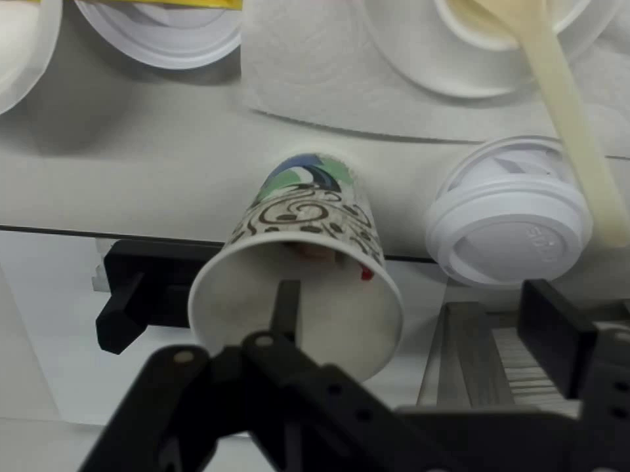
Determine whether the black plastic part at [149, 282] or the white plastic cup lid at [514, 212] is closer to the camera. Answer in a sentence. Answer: Checking the black plastic part at [149, 282] against the white plastic cup lid at [514, 212], the one with less depth is the white plastic cup lid.
